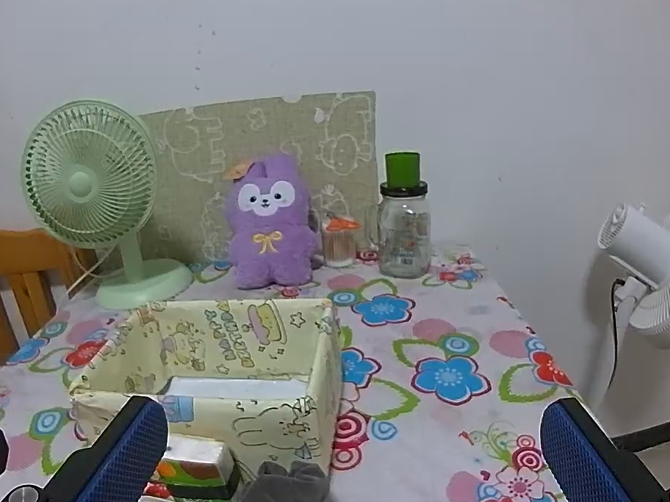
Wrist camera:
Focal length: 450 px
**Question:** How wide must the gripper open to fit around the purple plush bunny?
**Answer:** around 12.2 cm

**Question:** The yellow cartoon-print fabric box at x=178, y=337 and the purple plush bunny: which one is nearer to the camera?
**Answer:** the yellow cartoon-print fabric box

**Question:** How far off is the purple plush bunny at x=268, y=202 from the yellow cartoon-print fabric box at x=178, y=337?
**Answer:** around 31.1 cm

